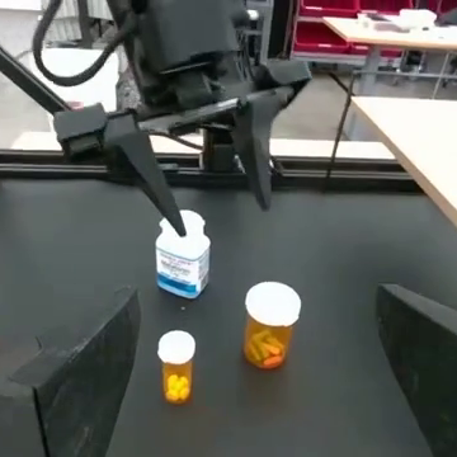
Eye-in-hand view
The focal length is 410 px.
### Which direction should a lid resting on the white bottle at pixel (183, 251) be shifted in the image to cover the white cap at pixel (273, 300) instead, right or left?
right

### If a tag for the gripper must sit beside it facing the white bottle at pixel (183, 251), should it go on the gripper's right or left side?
left

